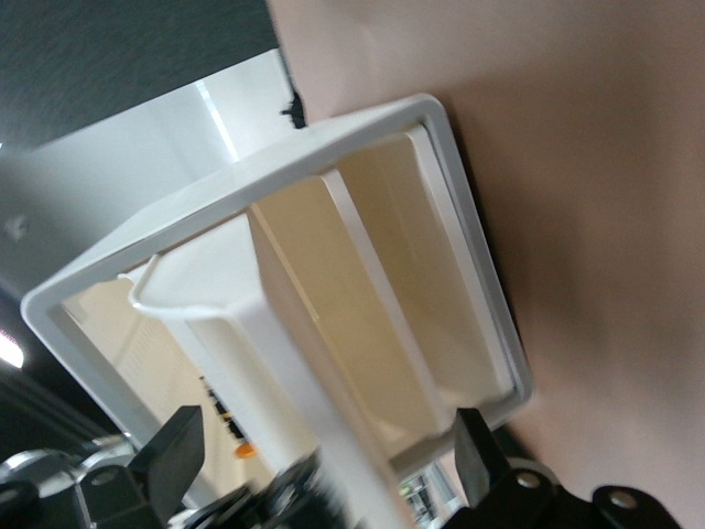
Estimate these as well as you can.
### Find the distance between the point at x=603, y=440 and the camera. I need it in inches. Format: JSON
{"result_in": 12}

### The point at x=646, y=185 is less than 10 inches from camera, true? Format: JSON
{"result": true}

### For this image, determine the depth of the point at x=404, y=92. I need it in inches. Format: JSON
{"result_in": 14}

